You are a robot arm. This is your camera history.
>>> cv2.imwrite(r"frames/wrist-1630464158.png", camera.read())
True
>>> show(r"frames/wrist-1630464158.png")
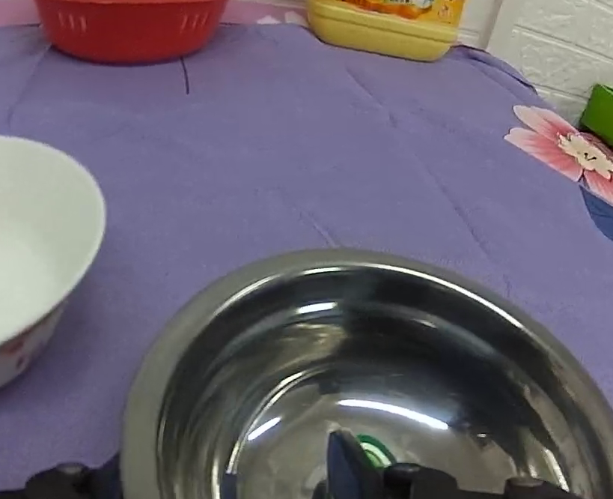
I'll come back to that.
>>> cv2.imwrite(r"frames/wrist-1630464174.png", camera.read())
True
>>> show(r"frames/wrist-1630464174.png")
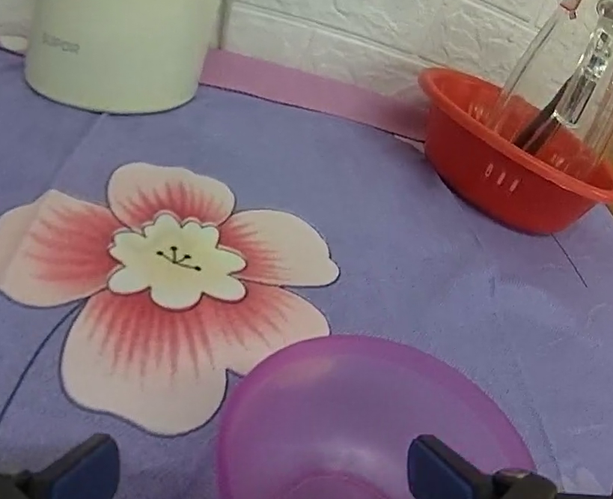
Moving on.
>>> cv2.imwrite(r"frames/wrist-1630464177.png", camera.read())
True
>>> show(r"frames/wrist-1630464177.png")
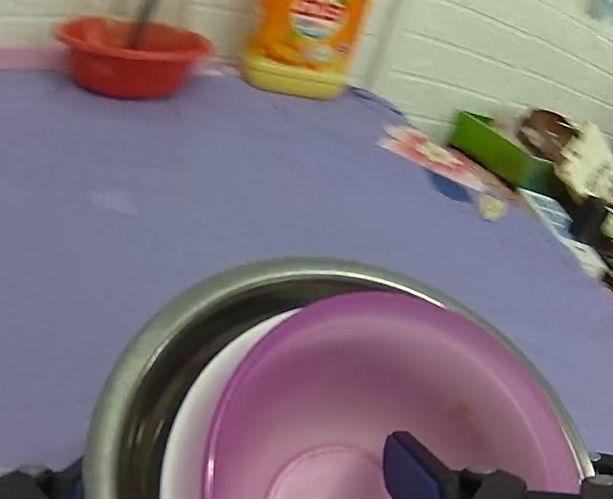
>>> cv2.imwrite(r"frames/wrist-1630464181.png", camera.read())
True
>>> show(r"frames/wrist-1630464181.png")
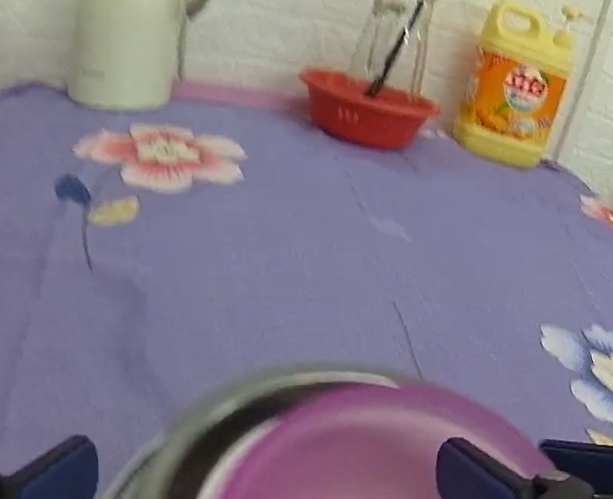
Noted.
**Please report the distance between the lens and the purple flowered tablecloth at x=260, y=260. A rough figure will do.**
373 mm

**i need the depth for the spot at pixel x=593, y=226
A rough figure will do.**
628 mm

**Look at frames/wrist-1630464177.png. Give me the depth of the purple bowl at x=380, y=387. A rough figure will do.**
170 mm

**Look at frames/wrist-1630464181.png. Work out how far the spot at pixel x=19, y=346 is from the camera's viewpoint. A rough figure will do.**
248 mm

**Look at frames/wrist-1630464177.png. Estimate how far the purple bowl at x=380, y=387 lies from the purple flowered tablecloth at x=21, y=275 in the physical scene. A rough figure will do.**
238 mm

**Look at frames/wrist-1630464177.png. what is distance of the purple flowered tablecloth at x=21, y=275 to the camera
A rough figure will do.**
305 mm

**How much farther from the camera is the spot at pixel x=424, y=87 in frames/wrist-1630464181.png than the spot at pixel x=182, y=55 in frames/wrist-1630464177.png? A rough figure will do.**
266 mm

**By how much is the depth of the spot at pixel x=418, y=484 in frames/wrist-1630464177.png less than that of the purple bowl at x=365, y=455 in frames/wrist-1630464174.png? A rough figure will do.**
64 mm

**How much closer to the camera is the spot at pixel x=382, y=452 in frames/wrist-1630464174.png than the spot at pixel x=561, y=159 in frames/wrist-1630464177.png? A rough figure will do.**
750 mm

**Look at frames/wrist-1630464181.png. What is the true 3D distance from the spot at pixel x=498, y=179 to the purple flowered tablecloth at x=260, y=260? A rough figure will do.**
448 mm

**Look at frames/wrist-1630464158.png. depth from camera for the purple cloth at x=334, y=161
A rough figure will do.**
321 mm

